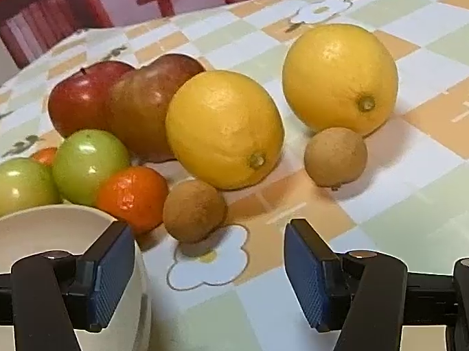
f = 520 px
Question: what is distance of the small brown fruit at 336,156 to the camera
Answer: The camera is 8.5 inches from the small brown fruit at 336,156.

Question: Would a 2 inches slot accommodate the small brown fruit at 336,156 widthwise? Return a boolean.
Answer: True

